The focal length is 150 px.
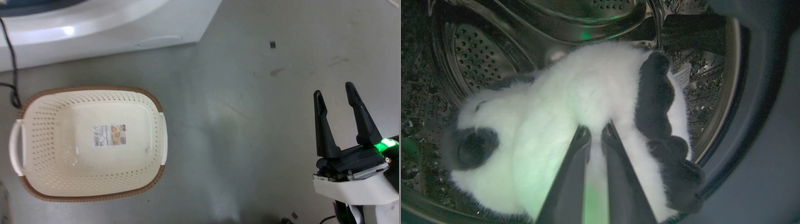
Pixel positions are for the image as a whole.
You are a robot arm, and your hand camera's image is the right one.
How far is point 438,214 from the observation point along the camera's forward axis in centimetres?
14.0

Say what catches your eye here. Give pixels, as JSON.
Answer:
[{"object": "shiny perforated drum", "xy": [478, 53]}, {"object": "plush toy", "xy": [593, 81]}]
